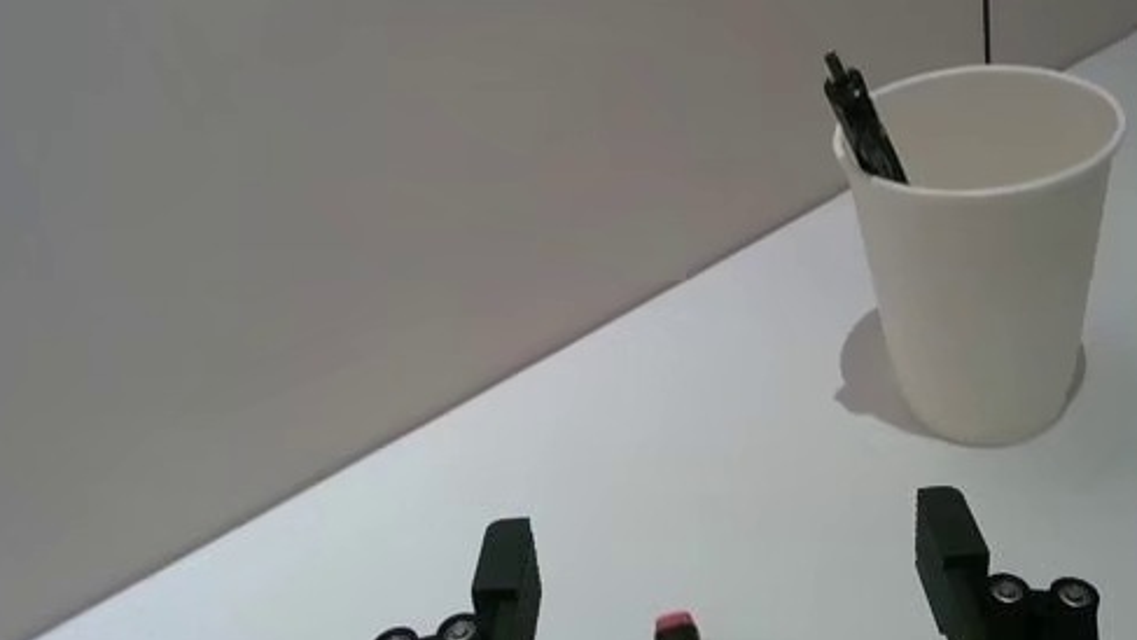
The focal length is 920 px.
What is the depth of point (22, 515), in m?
0.322
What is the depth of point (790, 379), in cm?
37.9
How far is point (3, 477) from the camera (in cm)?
31.5
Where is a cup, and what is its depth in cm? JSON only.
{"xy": [979, 248], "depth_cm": 27.2}
